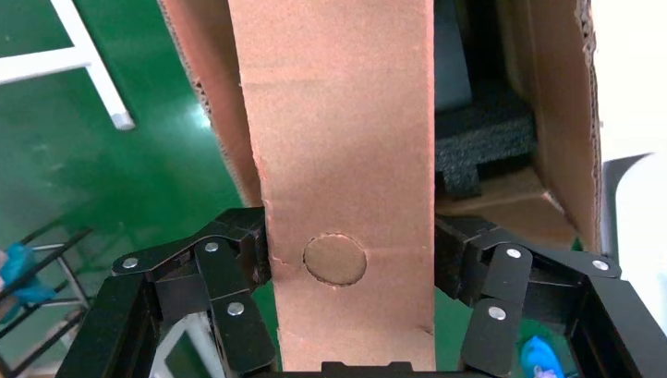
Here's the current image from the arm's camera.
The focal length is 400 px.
How much farther from the viewer is point x=123, y=156 than point x=470, y=140?
Options: 68 centimeters | 290 centimeters | 110 centimeters | 179 centimeters
110 centimeters
Estimate the distance between the camera and point x=79, y=221.
Options: 178 centimeters | 113 centimeters | 72 centimeters | 278 centimeters
178 centimeters
Tell me the distance between point x=97, y=115 and point x=460, y=79.
Options: 89 centimeters | 145 centimeters
145 centimeters
How far back from the lens is point x=97, y=115?
Options: 149 centimeters | 309 centimeters
149 centimeters
What distance separates point x=123, y=156 from point x=470, y=140?
Options: 149 centimeters | 71 centimeters
149 centimeters
Camera-to-point x=54, y=132 range?
Options: 156 centimeters | 298 centimeters | 568 centimeters
156 centimeters
